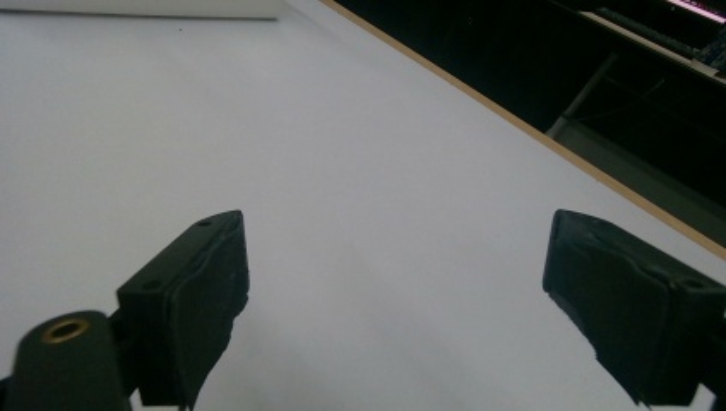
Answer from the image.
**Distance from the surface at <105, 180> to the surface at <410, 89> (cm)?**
About 30.7 cm.

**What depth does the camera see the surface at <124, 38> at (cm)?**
Close to 28.6 cm.

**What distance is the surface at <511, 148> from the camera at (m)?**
Estimated at 0.383 m.

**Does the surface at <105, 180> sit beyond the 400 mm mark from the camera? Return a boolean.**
false

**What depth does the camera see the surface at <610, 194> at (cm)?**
Depth: 38.4 cm.

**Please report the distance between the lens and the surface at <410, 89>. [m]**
It's roughly 0.406 m from the lens.

